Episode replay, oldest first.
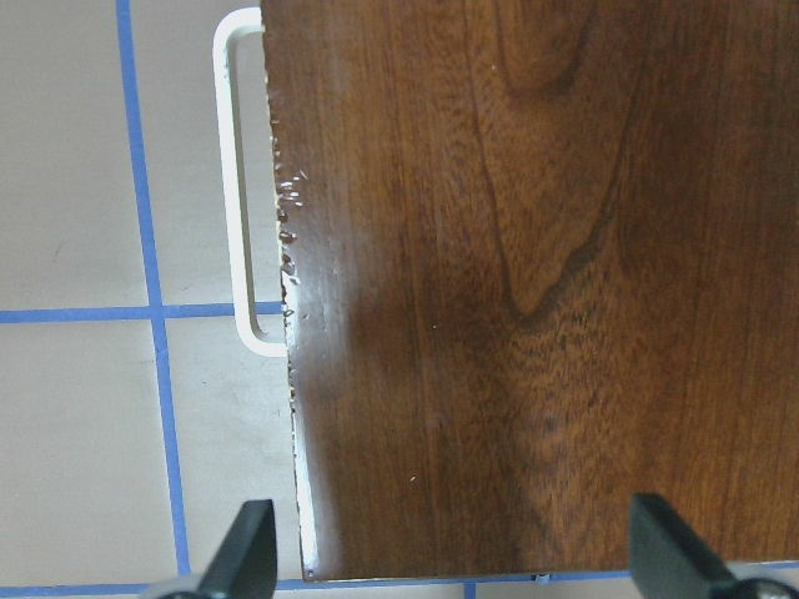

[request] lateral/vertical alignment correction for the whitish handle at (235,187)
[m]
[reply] 0.094 m left / 0.098 m up.
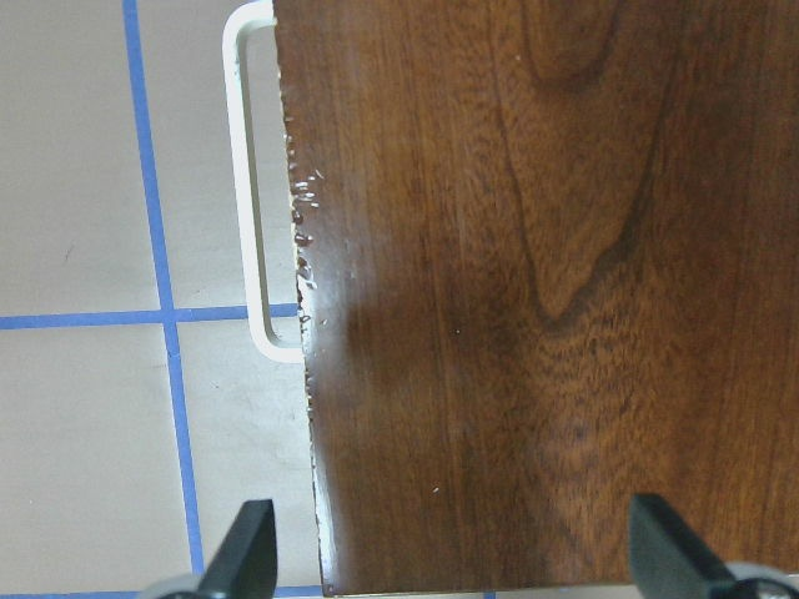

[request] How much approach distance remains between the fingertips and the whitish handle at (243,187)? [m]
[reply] 0.120 m.
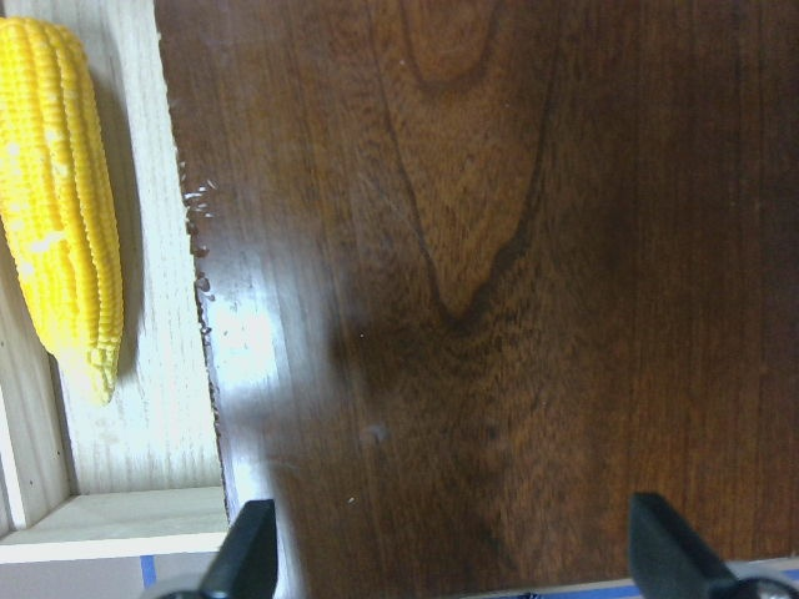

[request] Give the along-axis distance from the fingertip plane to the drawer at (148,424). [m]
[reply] 0.147 m.
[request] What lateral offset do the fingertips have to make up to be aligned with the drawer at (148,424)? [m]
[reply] 0.150 m left.
